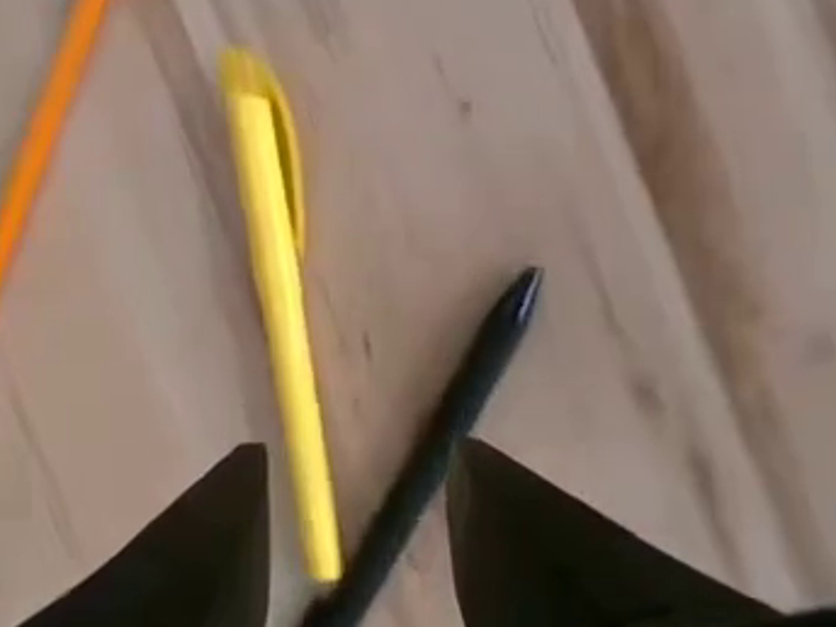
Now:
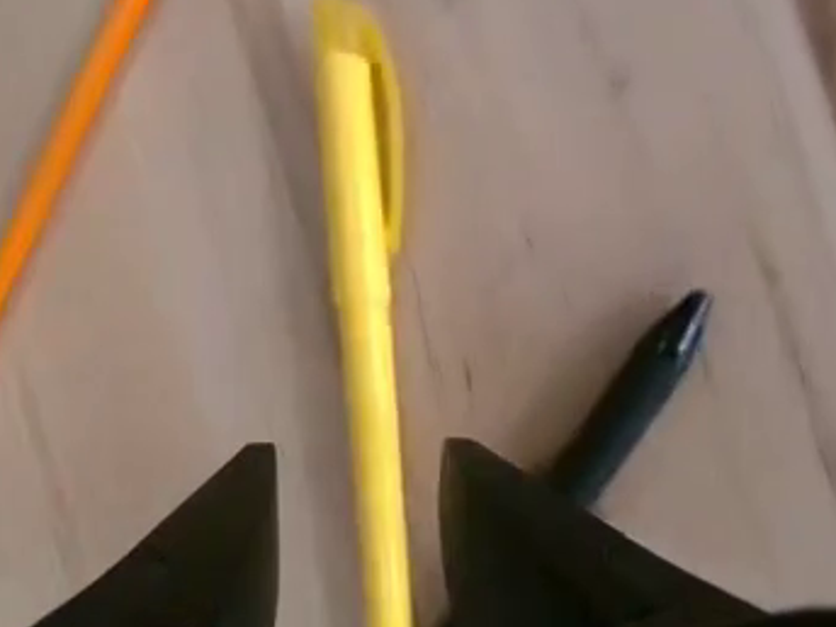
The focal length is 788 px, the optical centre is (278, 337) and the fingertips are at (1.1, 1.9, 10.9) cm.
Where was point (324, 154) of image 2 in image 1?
[240, 178]
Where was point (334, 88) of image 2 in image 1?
[243, 124]
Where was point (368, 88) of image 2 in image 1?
[270, 123]
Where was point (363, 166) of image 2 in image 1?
[272, 187]
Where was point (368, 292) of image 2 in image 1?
[285, 290]
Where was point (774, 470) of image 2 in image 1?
[595, 396]
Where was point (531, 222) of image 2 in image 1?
[407, 219]
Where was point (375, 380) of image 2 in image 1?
[295, 355]
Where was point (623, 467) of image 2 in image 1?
[486, 405]
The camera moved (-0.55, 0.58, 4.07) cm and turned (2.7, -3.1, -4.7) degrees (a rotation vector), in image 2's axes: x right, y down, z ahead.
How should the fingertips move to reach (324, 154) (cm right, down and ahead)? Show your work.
Match in image 1: (240, 178)
Lens distortion: small
Without the rotation = (240, 178) rotated by (-2.7, 3.1, 4.7) degrees = (294, 216)
Parallax in y = 216 − 154 = 62 px
Pixels from centre = 216 − 337 = -121 px
Depth = (focal length × move down − pixels from centre × move ahead) / parallax = (788 × 0.58 − (-121) × 4.07) / 62 = (457.04 − (-492.47)) / 62 = 949.51 / 62 = 15.3 cm
Right of the camera = (x − centre x) × depth / focal length = (324 − 278) × 15.3 / 788 = 0.9 cm
Down from the camera = (y − centre y) × depth / focal length = (154 − 337) × 15.3 / 788 = -3.6 cm
From the fingertips = (right, down, depth) − fingertips = (0.9, -3.6, 15.3) − (1.1, 1.9, 10.9) = (-0.2, -5.5, 4.4) cm
Between the fingers? no
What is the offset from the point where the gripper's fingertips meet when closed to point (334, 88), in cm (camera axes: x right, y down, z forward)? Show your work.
Match in image 1: (243, 124)
Lens distortion: small
Without the rotation = (243, 124) rotated by (-2.7, 3.1, 4.7) degrees = (302, 163)
Parallax in y = 163 − 88 = 75 px
Pixels from centre = 163 − 337 = -174 px
Depth = (focal length × move down − pixels from centre × move ahead) / parallax = (788 × 0.58 − (-174) × 4.07) / 75 = (457.04 − (-708.18)) / 75 = 1165.22 / 75 = 15.5 cm
Right of the camera = (x − centre x) × depth / focal length = (334 − 278) × 15.5 / 788 = 1.1 cm
Down from the camera = (y − centre y) × depth / focal length = (88 − 337) × 15.5 / 788 = -4.9 cm
From the fingertips = (right, down, depth) − fingertips = (1.1, -4.9, 15.5) − (1.1, 1.9, 10.9) = (0.0, -6.8, 4.6) cm
Between the fingers? no
